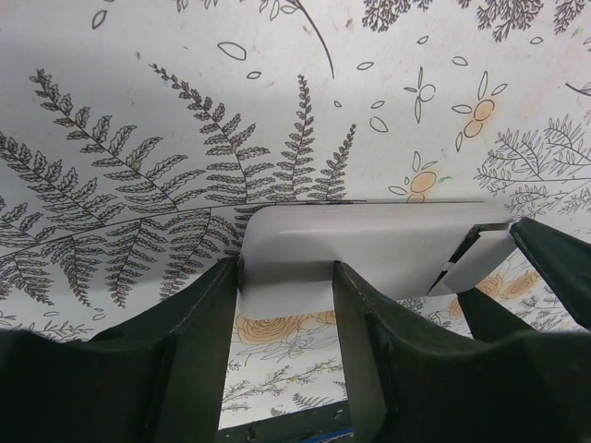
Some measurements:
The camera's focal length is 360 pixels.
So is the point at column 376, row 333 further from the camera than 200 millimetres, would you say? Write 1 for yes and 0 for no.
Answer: 0
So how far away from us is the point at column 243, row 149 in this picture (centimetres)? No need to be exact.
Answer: 12 centimetres from the camera.
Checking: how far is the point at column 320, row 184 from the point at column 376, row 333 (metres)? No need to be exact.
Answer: It's about 0.08 metres.
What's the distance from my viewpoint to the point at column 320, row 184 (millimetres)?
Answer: Roughly 142 millimetres.
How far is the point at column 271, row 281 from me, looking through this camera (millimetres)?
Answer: Somewhere near 146 millimetres.
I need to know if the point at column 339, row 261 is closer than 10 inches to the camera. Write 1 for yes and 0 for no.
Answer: 1
